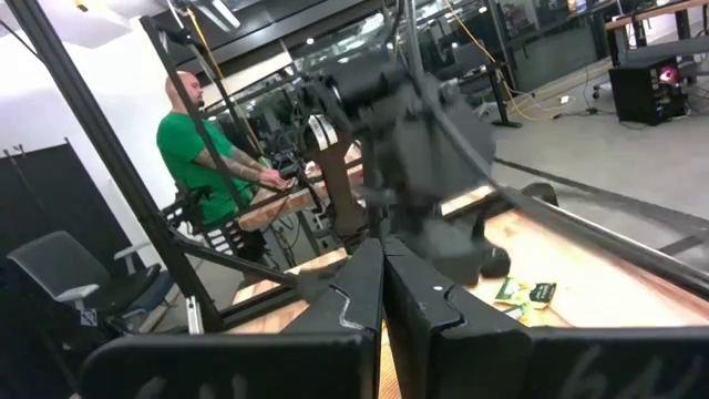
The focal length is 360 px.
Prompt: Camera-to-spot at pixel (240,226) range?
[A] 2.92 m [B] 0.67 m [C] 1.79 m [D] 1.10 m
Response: C

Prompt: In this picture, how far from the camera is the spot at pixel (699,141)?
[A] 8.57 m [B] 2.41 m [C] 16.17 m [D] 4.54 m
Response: B

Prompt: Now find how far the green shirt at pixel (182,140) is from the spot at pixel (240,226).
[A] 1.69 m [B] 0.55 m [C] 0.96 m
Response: B

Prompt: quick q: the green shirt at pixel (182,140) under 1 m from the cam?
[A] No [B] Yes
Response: A

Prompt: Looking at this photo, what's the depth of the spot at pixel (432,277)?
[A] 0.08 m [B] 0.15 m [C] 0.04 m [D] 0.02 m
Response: A

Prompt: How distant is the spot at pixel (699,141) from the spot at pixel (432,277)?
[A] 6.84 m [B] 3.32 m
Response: B

